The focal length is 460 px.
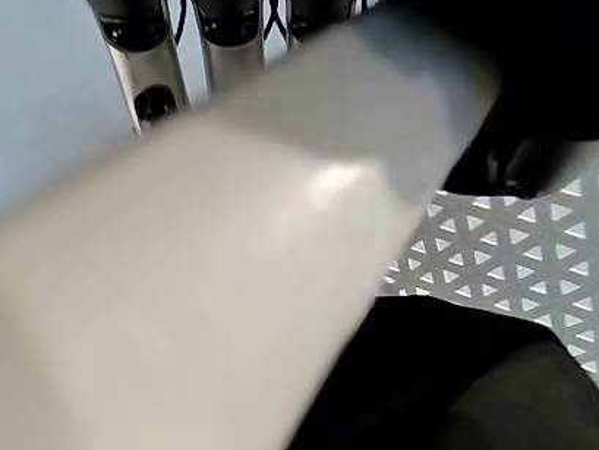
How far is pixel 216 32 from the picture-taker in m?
0.108

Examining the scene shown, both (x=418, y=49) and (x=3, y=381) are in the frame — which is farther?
(x=418, y=49)

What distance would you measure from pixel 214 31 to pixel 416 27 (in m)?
0.053

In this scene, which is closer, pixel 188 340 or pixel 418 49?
pixel 188 340

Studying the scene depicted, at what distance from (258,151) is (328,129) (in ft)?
0.035

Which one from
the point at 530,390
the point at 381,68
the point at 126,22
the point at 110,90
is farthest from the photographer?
the point at 110,90

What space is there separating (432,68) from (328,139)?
0.078ft

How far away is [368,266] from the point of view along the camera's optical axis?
0.064 metres

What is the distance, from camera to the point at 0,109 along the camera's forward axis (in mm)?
581

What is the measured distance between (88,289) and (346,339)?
0.177ft

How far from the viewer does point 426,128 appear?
0.070 meters

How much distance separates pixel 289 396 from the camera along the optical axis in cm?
7.8

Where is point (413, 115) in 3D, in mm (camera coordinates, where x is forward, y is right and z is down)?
(68, 17, -16)

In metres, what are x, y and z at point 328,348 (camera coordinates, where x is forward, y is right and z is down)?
(0.083, 0.005, 0.022)

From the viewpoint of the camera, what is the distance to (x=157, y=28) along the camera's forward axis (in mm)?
109

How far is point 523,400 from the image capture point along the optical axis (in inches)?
4.64

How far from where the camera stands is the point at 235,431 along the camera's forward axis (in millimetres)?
73

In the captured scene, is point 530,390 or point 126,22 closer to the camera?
point 126,22

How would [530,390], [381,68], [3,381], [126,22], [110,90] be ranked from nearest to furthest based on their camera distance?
[3,381] → [381,68] → [126,22] → [530,390] → [110,90]

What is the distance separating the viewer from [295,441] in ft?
0.292

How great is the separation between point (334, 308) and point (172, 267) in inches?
1.65

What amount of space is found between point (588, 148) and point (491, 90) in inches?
1.23

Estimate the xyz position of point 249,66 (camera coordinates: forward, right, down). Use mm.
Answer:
(116, -12, -40)
